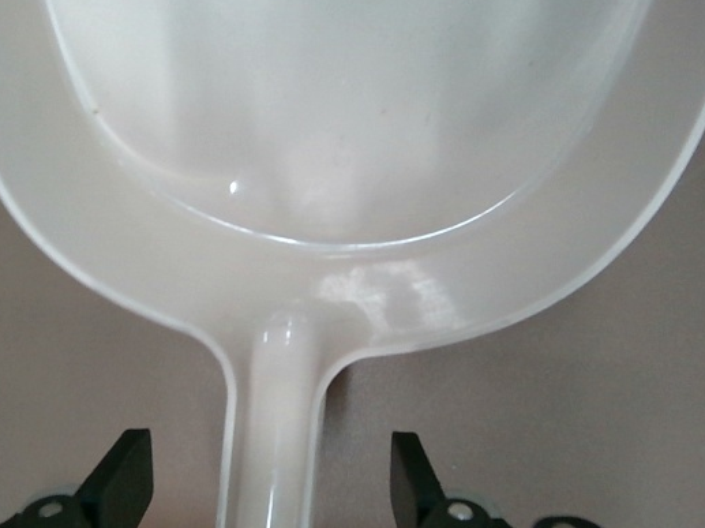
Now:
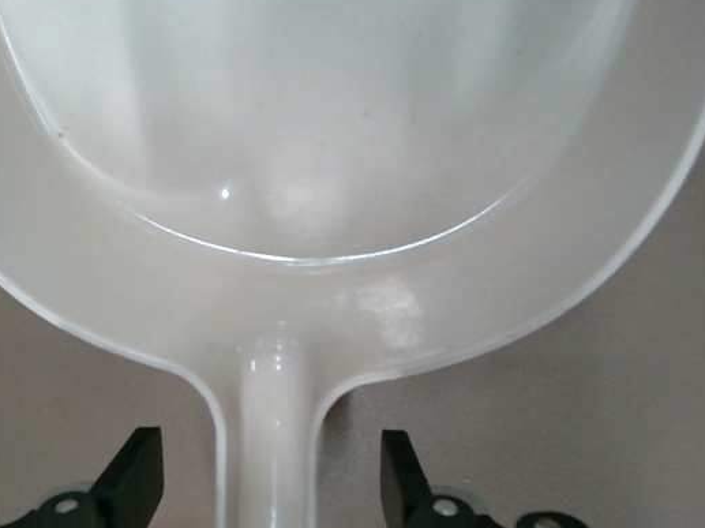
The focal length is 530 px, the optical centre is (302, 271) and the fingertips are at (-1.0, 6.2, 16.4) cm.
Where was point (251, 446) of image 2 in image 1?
[257, 414]
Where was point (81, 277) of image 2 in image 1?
[108, 247]
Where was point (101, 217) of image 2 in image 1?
[128, 193]
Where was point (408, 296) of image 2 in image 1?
[413, 282]
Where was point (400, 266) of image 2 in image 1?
[406, 256]
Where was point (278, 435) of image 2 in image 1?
[283, 404]
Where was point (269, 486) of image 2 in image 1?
[271, 453]
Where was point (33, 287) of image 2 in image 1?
[65, 251]
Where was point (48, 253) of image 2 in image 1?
[79, 222]
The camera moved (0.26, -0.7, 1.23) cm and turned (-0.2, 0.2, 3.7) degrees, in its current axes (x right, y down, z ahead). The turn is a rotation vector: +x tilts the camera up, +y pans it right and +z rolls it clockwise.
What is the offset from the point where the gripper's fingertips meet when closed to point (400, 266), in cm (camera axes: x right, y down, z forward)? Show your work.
Match in image 1: (406, 256)
Lens distortion: small
With the camera's turn undone = (406, 256) rotated by (0.2, -0.2, -3.7) degrees = (403, 248)
Parallax in y = 248 - 266 = -18 px
Pixels from centre = 248 - 271 = -23 px
Depth = (focal length * move down - pixels from centre * move ahead) / parallax = (530 * (-0.7) - (-23) * 1.23) / (-18) = (-371 - (-28.29)) / (-18) = -342.71 / (-18) = 19.0 cm
Right of the camera = (x - centre x) * depth / focal length = (400 - 302) * 19.0 / 530 = 3.5 cm
Down from the camera = (y - centre y) * depth / focal length = (266 - 271) * 19.0 / 530 = -0.2 cm
From the fingertips = (right, down, depth) - fingertips = (3.5, -0.2, 19.0) - (-1.0, 6.2, 16.4) = (4.5, -6.4, 2.6) cm
Is that point where the fingertips would close? no
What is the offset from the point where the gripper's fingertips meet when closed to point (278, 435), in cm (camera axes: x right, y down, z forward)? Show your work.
Match in image 1: (283, 404)
Lens distortion: small
With the camera's turn undone = (283, 404) rotated by (0.2, -0.2, -3.7) degrees = (290, 403)
Parallax in y = 403 - 435 = -32 px
Pixels from centre = 403 - 271 = 132 px
Depth = (focal length * move down - pixels from centre * move ahead) / parallax = (530 * (-0.7) - 132 * 1.23) / (-32) = (-371 - 162.36) / (-32) = -533.36 / (-32) = 16.7 cm
Right of the camera = (x - centre x) * depth / focal length = (278 - 302) * 16.7 / 530 = -0.8 cm
Down from the camera = (y - centre y) * depth / focal length = (435 - 271) * 16.7 / 530 = 5.2 cm
From the fingertips = (right, down, depth) - fingertips = (-0.8, 5.2, 16.7) - (-1.0, 6.2, 16.4) = (0.2, -1.0, 0.3) cm
Is that point where the fingertips would close? maybe
